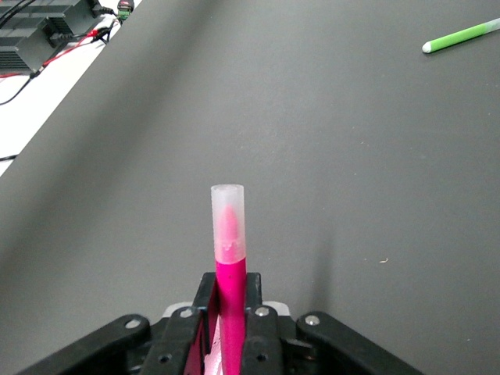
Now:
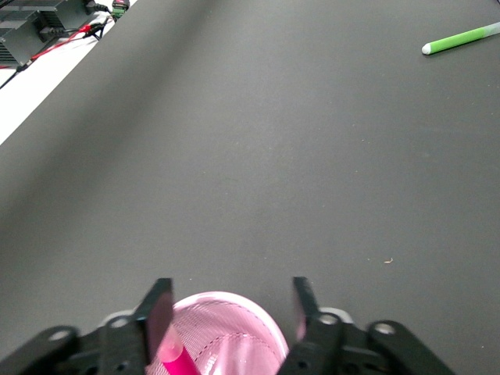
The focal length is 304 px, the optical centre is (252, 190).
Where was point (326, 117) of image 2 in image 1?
[327, 120]
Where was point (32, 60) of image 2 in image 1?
[44, 66]
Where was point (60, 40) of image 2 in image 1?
[69, 44]
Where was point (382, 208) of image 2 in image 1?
[379, 210]
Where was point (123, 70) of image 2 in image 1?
[131, 75]
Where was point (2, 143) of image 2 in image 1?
[22, 150]
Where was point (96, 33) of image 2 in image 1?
[103, 37]
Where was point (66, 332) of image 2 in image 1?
on the gripper
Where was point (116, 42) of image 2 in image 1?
[122, 46]
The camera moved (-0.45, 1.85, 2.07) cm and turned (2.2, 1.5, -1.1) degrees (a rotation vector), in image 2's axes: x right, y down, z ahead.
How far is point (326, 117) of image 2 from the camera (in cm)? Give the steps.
In image 1: (327, 120)
Lens distortion: small
Without the rotation = (327, 120) rotated by (-2.2, -1.5, 1.1) degrees = (319, 134)
Parallax in y = 134 - 117 = 17 px
Pixels from centre = 134 - 190 = -56 px
Depth = (focal length × move down - pixels from centre × move ahead) / parallax = (304 × 1.85 - (-56) × 2.07) / 17 = (562.4 - (-115.92)) / 17 = 678.32 / 17 = 39.9 cm
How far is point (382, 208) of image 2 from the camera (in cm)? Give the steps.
In image 1: (379, 210)
Lens distortion: small
Without the rotation = (379, 210) rotated by (-2.2, -1.5, 1.1) degrees = (370, 224)
Parallax in y = 224 - 208 = 16 px
Pixels from centre = 224 - 190 = 34 px
Depth = (focal length × move down - pixels from centre × move ahead) / parallax = (304 × 1.85 - 34 × 2.07) / 16 = (562.4 - 70.38) / 16 = 492.02 / 16 = 30.8 cm
